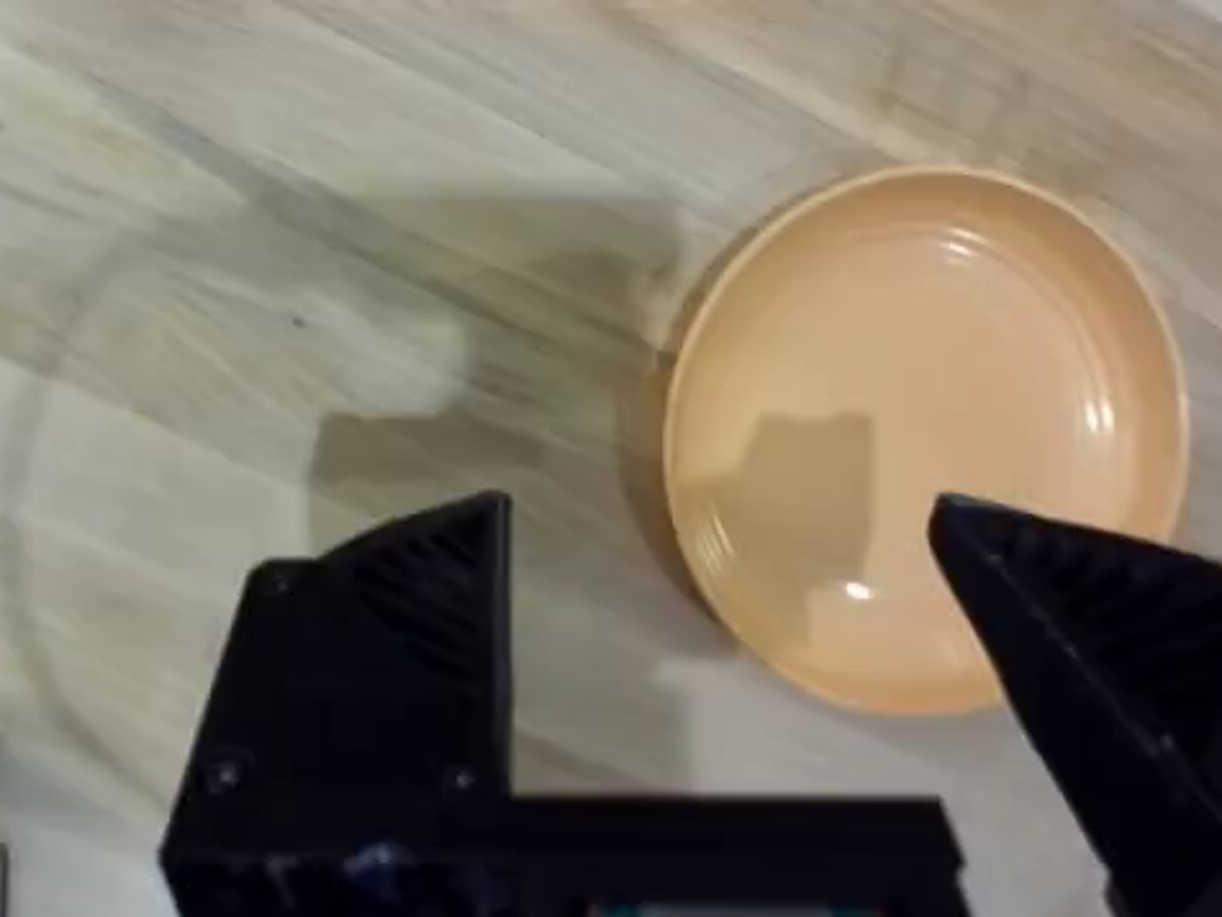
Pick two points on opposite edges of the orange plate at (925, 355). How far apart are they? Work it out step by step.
True span ~ 18.9 cm
Edge pixels: (723, 616), (1108, 242)
Apparent span = sqrt((1108 - 723)**2 + (616 - 242)**2) = 537 px
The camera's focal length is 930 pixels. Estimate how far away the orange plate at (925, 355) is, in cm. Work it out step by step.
Distance from the camera = focal length * true span / apparent span = 930 * 18.9 / 537 = 32.7 cm
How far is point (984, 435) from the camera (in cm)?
33.2
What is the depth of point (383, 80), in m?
0.312
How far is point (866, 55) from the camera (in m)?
0.325
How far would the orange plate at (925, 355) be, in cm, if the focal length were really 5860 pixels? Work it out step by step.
Distance from the camera = focal length * true span / apparent span = 5860 * 18.9 / 537 = 206.2 cm
